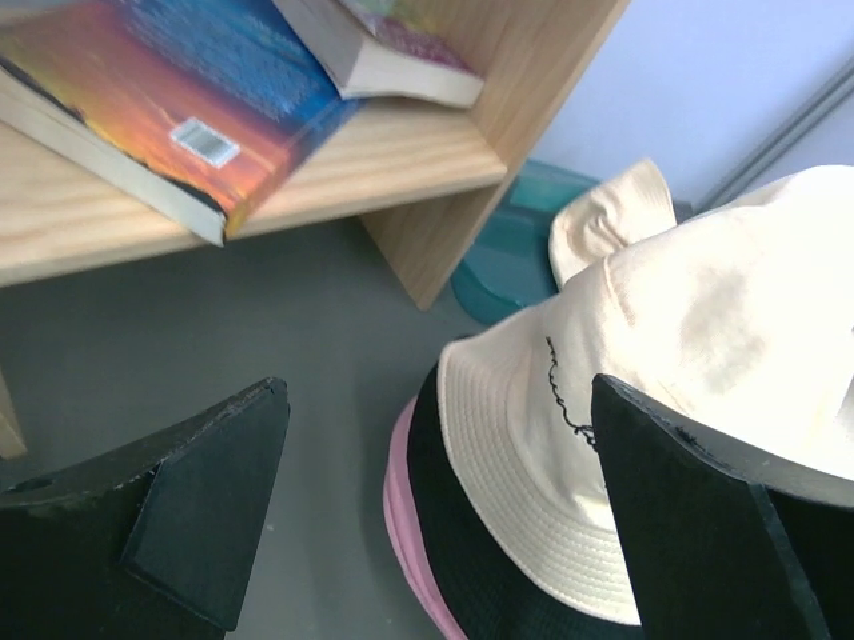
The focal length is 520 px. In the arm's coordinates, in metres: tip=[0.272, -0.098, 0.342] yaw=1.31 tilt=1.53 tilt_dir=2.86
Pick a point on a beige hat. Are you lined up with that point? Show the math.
Beige hat: at (722, 314)
Where the gripper would land if lowered vertically: (281, 590)
Error right in the picture ≈ 0.127 m
Error up in the picture ≈ 0.060 m
Picture right, in the arm's axes = (cos(yaw), sin(yaw)) = (cos(1.31), sin(1.31)) = (0.258, 0.966)
Picture up, in the arm's axes = (-sin(yaw), cos(yaw)) = (-0.966, 0.258)
Move = error right × picture right + error up × picture up = 0.127 × (0.258, 0.966) + 0.060 × (-0.966, 0.258) = (-0.025, 0.138) m
New position = tip + move = (0.272, -0.098) + (-0.025, 0.138) = (0.247, 0.040) m
Distance to move = √((-0.025)² + 0.138²) = 0.140 m
Lined up (within 0.02 m)? 0.140 ≥ 0.02, so no
